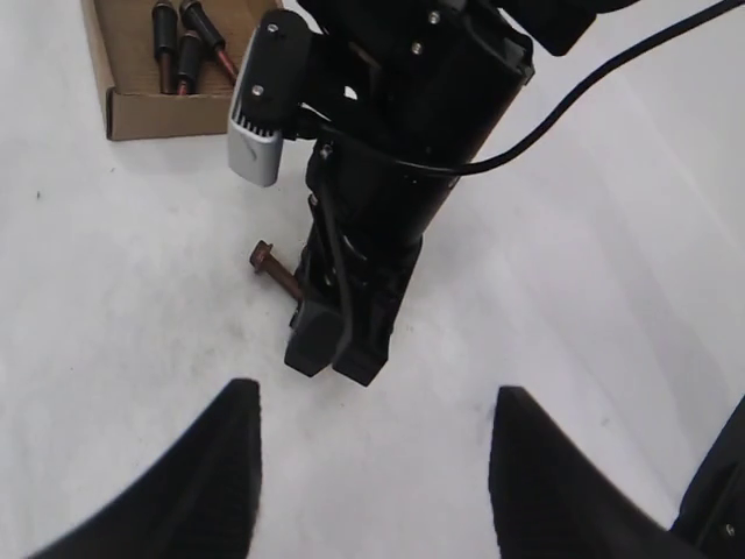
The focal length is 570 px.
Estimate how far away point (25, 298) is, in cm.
29.3
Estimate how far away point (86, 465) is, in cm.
26.9
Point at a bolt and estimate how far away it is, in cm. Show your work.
Pixel: (262, 261)
Endpoints: (256, 247), (290, 295)
Apparent span = √((290 - 256)² + (295 - 247)²) = 59 px
True span ≈ 3.5 cm
Distance from the camera = focal length × true span / apparent span = 570 × 3.5 / 59 = 33.8 cm
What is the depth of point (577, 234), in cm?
49.2
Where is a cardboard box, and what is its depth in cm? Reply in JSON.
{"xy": [135, 110], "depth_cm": 33.8}
